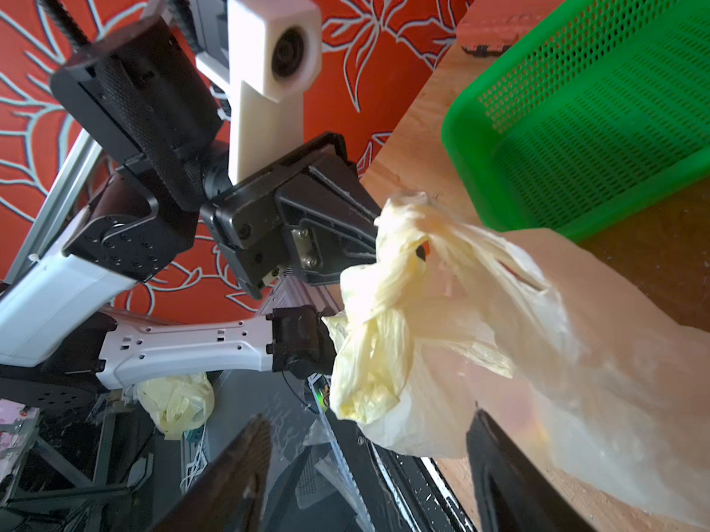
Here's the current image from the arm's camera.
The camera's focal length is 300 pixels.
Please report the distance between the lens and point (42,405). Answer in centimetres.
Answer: 34cm
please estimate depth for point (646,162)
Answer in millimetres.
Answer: 313mm
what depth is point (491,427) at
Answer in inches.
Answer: 3in
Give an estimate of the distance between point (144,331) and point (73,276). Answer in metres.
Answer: 0.13m
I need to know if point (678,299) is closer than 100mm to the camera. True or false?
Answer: false
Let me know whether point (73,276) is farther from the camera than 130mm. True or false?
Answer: true
